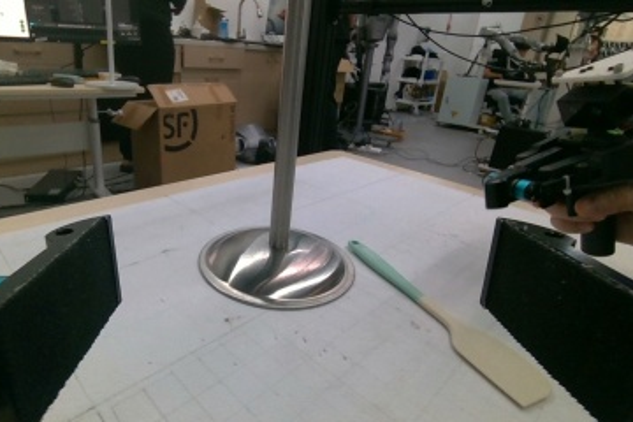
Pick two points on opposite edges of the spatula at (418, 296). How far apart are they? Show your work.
True span ≈ 21.4 cm
Edge pixels: (351, 241), (542, 398)
Span in pixels = √((542 - 351)² + (398 - 241)²) = 247 px
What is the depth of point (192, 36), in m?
2.78
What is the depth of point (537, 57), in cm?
333.2
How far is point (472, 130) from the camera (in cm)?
427.1
